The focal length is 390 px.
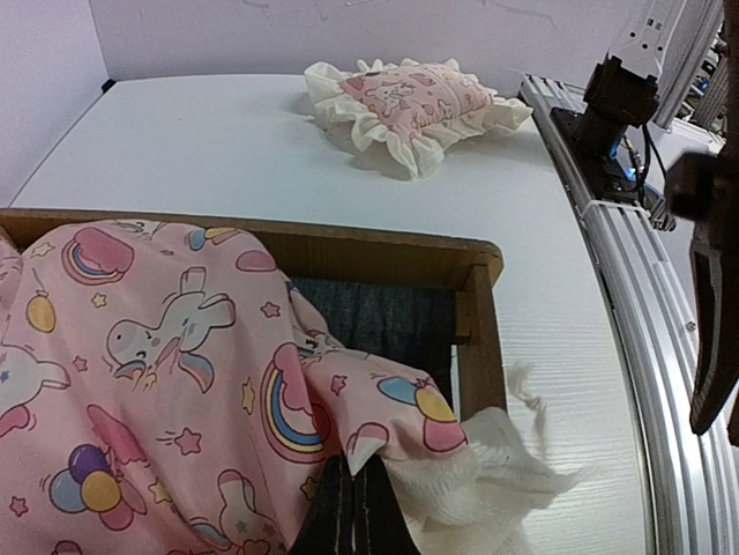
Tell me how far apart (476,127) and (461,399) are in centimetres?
34.6

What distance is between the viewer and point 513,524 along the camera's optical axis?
10.8 centimetres

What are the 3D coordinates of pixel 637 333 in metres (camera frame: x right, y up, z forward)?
(0.264, -0.059, 0.304)

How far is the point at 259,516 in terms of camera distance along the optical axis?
100mm

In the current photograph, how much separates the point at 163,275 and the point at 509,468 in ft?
0.469

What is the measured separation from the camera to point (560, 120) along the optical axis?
0.495m

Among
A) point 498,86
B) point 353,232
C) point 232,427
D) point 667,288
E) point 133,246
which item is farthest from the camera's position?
point 498,86

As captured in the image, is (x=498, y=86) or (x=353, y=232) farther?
(x=498, y=86)

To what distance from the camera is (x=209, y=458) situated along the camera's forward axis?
0.107 metres

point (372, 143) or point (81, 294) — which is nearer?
point (81, 294)

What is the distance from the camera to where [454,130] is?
433mm

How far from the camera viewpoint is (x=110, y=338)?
0.125m

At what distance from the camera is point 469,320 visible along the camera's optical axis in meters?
0.220

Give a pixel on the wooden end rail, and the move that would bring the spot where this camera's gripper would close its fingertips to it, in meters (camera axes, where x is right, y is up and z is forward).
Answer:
(381,249), offset (0.013, 0.065, 0.126)

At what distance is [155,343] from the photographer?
0.128m

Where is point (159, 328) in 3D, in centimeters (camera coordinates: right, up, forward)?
(-7.3, -2.1, 13.1)

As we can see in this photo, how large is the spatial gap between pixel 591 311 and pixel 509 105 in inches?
11.25

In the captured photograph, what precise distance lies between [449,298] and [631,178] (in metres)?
0.401
